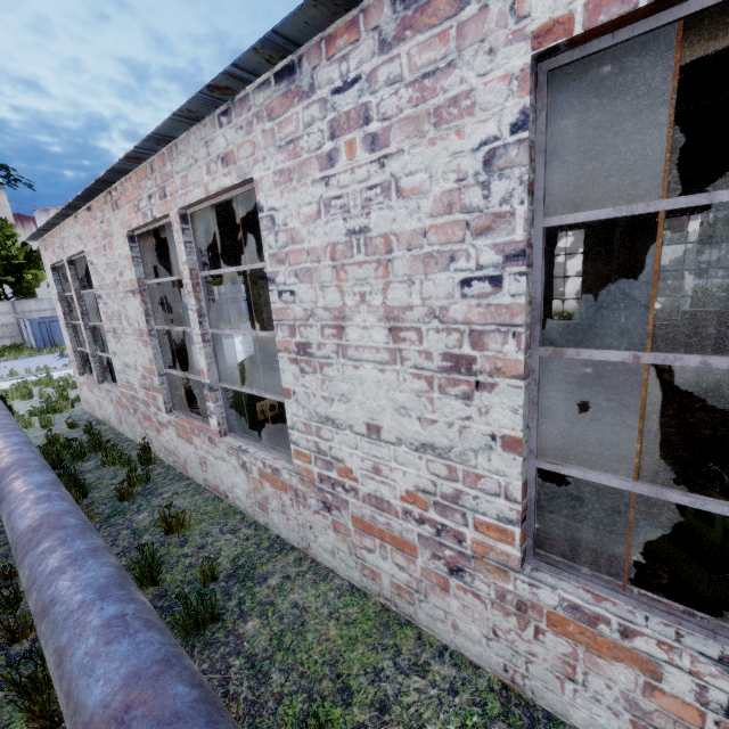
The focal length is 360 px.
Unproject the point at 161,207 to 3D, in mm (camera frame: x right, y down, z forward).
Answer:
(-2752, -2120, 4934)

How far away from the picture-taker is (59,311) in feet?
34.4

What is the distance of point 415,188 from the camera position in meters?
2.46

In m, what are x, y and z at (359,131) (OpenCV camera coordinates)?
(-0.04, -1.69, 2.64)

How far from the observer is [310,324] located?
348cm

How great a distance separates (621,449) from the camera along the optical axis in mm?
6121

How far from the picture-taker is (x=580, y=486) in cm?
504

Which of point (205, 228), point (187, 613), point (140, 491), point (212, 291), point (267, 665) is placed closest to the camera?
point (267, 665)

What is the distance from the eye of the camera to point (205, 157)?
398cm

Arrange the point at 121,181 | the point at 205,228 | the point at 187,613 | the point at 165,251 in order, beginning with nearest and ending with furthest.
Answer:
the point at 187,613 < the point at 121,181 < the point at 165,251 < the point at 205,228

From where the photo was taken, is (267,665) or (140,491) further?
(140,491)

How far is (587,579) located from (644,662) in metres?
0.47

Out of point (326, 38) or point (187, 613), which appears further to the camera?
point (187, 613)

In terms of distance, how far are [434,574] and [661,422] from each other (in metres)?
6.41

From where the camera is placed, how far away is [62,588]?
2588 millimetres

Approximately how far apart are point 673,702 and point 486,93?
12.1 feet

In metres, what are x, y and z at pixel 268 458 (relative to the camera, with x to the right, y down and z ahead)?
(-1.22, 1.19, 4.63)

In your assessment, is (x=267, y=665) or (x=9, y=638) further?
(x=9, y=638)

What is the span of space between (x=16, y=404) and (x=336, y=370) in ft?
48.5

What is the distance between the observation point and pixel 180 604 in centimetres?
392

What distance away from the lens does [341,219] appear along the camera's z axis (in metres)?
2.94

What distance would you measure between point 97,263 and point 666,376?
12338 millimetres

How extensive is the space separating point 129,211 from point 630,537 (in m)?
8.13
